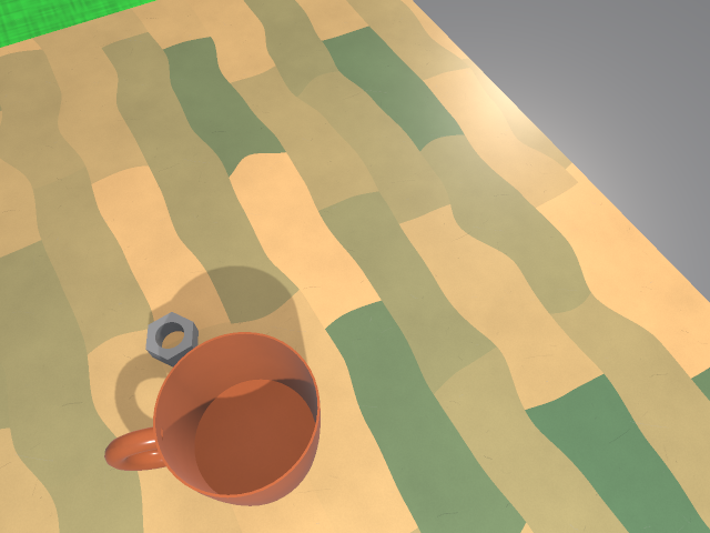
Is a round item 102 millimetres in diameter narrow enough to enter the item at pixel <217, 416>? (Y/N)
N
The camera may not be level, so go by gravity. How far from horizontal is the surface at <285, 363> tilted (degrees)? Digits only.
88
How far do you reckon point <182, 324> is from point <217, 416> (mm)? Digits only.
57
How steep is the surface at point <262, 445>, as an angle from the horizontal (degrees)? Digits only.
0
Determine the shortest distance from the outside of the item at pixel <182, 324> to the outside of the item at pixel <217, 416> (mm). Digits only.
29
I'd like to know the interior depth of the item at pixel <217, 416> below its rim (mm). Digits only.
59
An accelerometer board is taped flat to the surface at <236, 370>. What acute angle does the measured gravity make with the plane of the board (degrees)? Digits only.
4
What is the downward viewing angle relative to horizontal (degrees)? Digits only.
60
